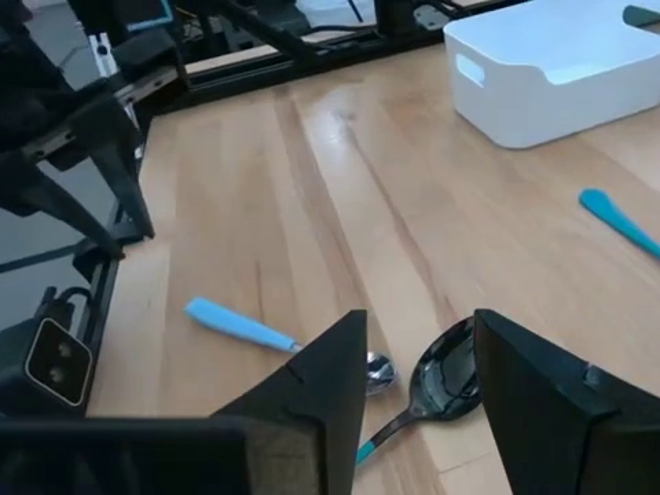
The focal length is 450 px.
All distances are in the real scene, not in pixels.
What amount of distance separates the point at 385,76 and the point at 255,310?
1.265ft

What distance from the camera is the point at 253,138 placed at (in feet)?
1.66

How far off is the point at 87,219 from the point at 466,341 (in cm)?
22.5

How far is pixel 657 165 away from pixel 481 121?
15.3 centimetres

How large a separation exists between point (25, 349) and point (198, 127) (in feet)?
1.20

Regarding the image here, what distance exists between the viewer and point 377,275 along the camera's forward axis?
0.31m

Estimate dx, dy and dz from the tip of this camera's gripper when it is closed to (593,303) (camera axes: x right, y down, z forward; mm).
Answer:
(138, 15, 146)

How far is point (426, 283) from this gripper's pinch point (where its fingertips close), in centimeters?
19.2

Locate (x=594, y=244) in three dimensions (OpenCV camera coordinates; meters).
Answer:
(0.183, -0.002, 0.287)

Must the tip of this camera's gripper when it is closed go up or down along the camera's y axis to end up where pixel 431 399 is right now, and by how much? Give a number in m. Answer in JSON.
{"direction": "down", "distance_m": 0.059}

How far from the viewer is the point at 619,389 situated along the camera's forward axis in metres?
0.06

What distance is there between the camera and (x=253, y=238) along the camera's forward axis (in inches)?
14.66

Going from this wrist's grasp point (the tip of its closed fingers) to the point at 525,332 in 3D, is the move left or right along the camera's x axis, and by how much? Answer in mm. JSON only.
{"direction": "right", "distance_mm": 17}

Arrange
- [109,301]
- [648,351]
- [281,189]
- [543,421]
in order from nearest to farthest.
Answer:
[543,421], [648,351], [109,301], [281,189]

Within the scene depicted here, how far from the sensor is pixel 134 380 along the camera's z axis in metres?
0.29

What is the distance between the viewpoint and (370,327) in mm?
278

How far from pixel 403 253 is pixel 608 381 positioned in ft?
0.85

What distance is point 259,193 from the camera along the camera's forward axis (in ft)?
1.38

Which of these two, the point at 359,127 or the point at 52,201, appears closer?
the point at 52,201

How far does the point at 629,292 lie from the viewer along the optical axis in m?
0.25

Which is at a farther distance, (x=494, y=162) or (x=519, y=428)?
(x=494, y=162)

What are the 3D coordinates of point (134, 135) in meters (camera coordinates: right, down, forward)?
(-0.123, -0.071, 0.295)

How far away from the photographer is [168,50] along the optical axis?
275 millimetres

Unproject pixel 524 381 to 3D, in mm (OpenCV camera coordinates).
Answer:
(34, 23, 73)

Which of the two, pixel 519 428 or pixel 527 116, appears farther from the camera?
pixel 527 116

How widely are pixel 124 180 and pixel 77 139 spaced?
32 millimetres

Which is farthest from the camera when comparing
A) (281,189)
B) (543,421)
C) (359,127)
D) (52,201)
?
(359,127)
